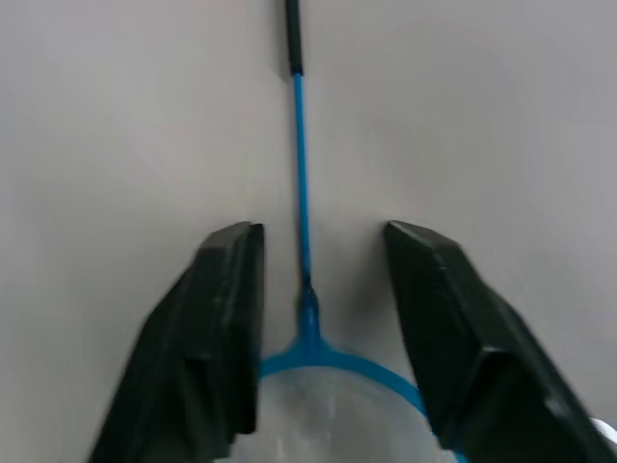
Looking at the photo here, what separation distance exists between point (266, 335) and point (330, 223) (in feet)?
0.111

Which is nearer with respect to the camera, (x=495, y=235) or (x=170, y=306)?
(x=170, y=306)

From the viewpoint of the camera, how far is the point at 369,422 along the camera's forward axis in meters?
0.097

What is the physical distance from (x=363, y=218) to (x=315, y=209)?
0.013 meters

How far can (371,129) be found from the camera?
0.322 ft

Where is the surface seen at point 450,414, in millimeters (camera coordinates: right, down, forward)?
(25, 32, 65)

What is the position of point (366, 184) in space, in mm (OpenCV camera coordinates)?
(16, -12, 99)

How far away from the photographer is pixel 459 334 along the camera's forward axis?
0.202ft

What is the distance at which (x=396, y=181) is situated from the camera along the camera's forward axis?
98mm

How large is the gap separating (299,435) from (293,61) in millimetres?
99

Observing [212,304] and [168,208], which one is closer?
[212,304]

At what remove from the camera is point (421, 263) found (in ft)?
0.247

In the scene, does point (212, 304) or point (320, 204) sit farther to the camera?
point (320, 204)

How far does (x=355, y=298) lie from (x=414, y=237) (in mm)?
27

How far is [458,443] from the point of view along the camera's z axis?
6.7 centimetres

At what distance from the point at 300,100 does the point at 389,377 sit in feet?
0.243

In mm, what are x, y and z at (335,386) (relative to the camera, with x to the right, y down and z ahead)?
(7, 40, 96)

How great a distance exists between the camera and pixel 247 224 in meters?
0.081

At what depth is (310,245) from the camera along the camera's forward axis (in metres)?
0.099

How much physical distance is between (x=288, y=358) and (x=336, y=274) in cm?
2.5

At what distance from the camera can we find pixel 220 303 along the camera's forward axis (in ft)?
0.203
